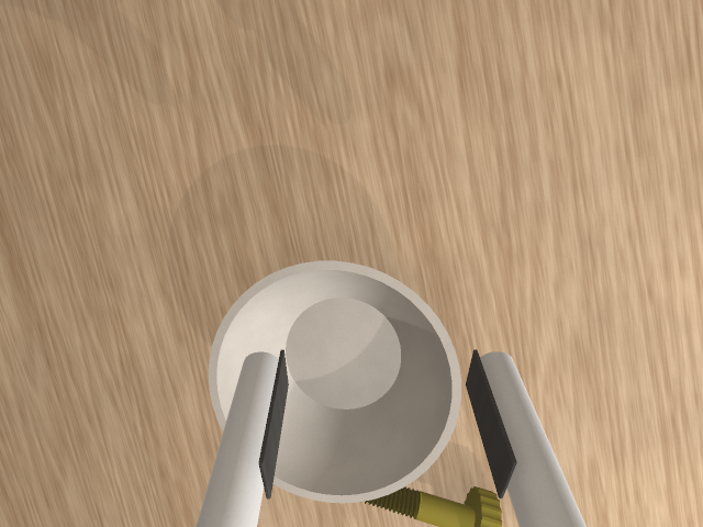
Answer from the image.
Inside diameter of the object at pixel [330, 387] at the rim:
0.121 m
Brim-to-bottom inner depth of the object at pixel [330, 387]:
0.045 m
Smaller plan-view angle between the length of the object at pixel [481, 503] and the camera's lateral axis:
14 degrees
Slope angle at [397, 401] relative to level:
53 degrees
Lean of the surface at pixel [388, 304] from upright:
35 degrees
